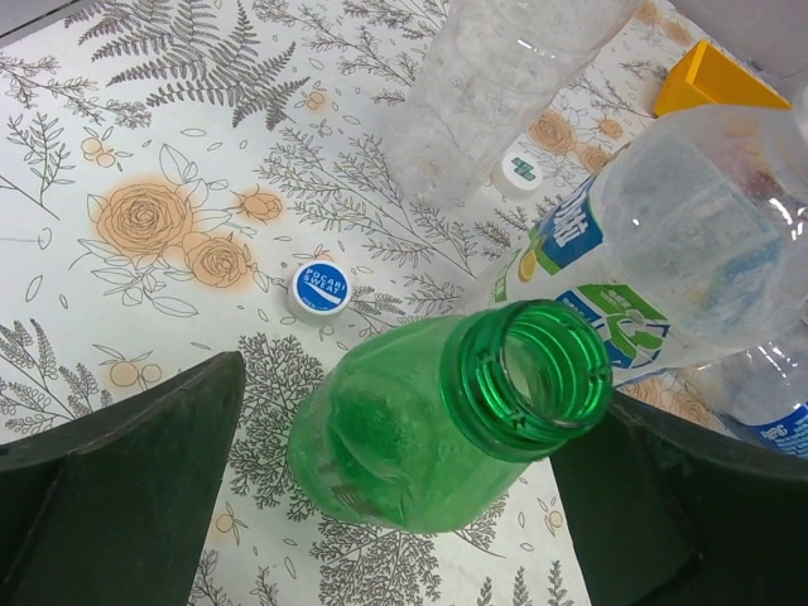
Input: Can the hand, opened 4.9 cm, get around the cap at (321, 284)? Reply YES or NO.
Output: YES
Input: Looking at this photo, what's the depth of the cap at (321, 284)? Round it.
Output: 24 cm
